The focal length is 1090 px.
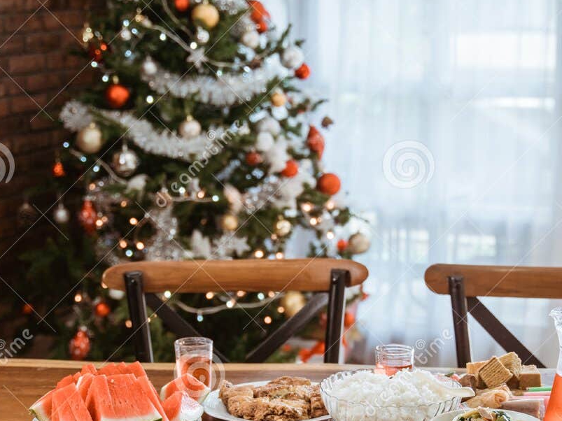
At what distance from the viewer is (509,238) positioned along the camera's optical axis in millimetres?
3970

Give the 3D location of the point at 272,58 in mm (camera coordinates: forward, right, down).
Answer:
(4208, -31, -578)

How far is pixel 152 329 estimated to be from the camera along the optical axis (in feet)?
11.3

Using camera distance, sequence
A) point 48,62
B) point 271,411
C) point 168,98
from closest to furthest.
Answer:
point 271,411, point 168,98, point 48,62

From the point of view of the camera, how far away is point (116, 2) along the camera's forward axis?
3.68 meters

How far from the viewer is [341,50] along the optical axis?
4117 millimetres

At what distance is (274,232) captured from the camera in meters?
3.58

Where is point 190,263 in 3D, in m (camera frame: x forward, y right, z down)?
(2.26, -0.19, 0.11)

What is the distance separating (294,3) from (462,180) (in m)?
0.92

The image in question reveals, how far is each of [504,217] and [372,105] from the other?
0.65 metres

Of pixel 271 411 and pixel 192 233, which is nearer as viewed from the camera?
pixel 271 411

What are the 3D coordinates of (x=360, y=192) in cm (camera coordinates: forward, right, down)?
(416, 30, -7)

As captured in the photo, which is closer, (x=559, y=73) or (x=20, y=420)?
(x=20, y=420)

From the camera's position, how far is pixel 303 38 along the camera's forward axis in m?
4.07

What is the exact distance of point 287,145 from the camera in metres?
3.68

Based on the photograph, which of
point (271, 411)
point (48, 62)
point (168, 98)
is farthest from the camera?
point (48, 62)

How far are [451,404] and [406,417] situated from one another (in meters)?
0.08

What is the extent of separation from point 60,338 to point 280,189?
887 millimetres

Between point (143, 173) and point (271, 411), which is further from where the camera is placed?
point (143, 173)

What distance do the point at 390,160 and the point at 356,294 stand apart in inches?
26.6

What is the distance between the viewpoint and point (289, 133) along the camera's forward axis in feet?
12.3

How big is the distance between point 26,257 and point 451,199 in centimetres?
154

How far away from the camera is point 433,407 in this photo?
153 cm
